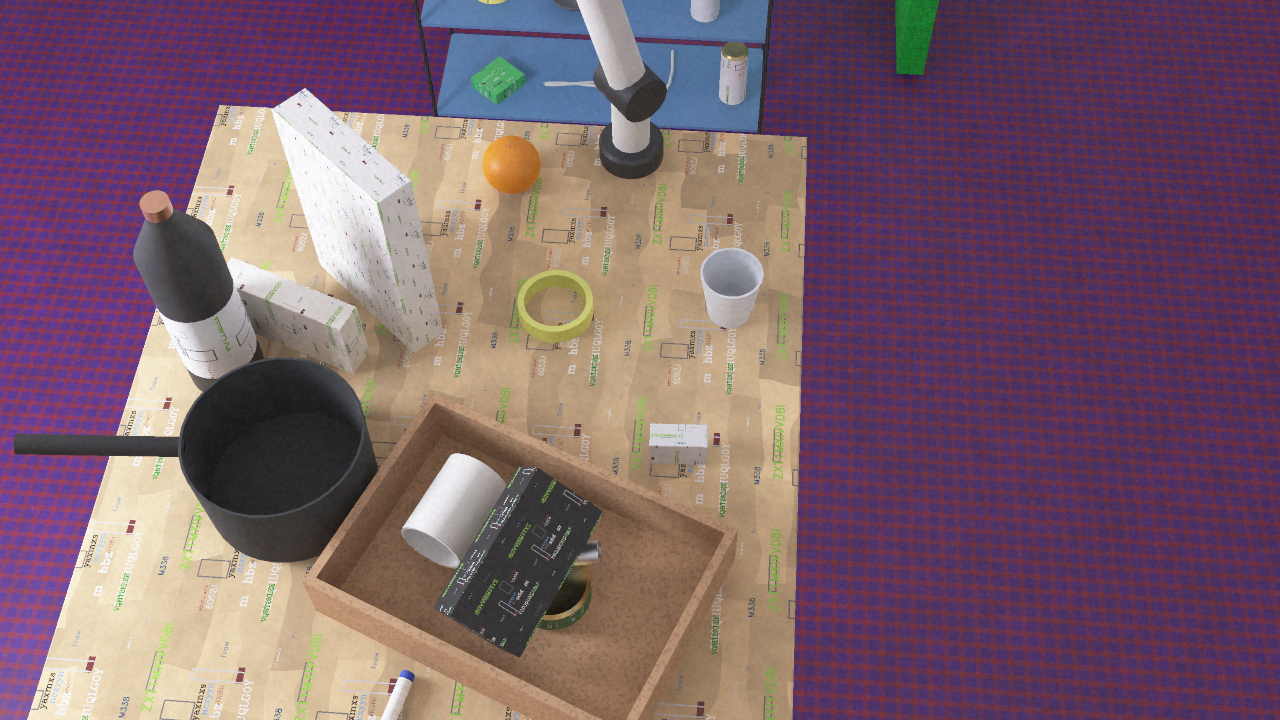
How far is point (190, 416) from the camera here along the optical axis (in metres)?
1.62

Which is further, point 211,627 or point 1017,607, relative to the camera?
point 1017,607

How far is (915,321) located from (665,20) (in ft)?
2.38

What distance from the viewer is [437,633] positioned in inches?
62.87

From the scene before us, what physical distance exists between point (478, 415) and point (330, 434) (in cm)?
19.5

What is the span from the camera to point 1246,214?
2836 millimetres

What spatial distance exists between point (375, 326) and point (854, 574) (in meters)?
1.00

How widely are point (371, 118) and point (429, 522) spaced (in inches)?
26.46

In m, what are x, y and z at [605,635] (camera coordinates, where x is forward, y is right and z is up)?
(1.594, -0.037, -0.295)

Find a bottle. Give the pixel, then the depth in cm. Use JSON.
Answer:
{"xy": [193, 291], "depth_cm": 159.4}

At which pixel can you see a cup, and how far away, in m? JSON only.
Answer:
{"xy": [732, 281], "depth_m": 1.820}

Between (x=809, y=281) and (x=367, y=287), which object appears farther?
(x=809, y=281)

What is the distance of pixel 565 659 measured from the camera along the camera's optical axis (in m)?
1.58

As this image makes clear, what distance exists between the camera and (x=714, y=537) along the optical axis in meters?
1.60

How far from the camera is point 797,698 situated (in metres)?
2.32

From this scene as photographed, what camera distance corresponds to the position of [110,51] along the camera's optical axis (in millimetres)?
3095

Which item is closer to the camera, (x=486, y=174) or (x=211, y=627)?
(x=211, y=627)

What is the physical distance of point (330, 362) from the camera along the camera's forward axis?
1.78 m

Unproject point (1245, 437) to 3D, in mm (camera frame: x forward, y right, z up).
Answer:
(2571, 1046, -134)
